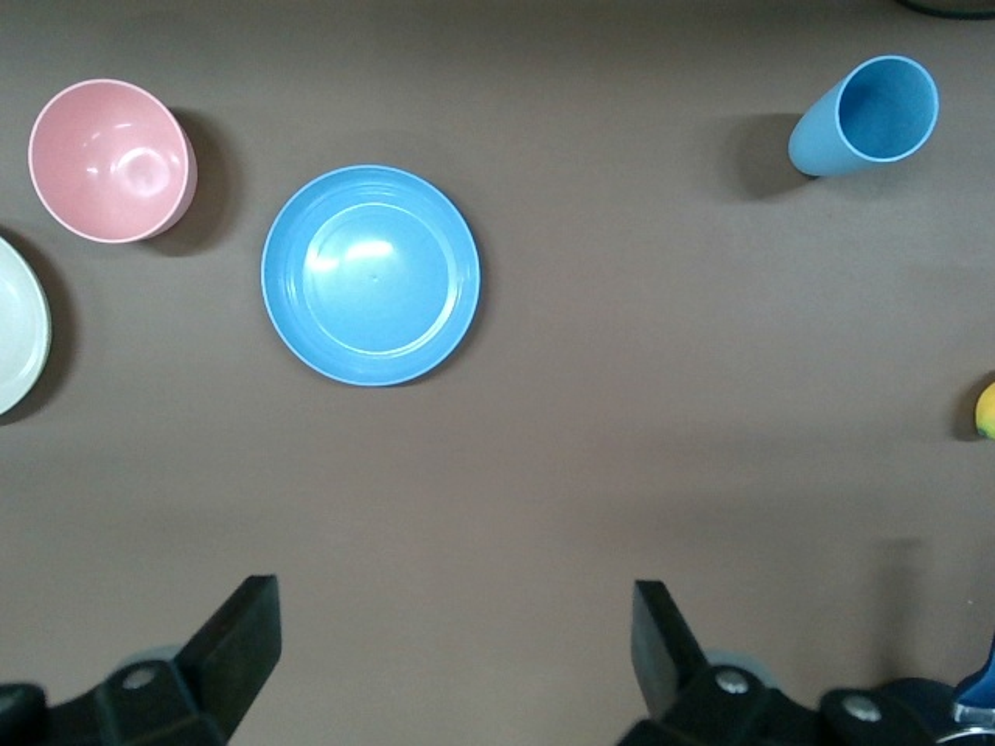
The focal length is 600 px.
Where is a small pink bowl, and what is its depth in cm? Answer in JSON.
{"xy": [112, 163], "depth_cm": 54.3}
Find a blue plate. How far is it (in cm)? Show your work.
Location: (370, 263)
Edge pixels: (370, 165), (370, 384)
Apparent size = 384 - 165 = 219 px
Actual size ≈ 19.8 cm
Distance = focal length × actual size / apparent size = 600 × 19.8 / 219 = 54.2 cm
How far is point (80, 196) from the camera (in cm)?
53.6
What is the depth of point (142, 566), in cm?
59.5
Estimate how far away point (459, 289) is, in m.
0.557
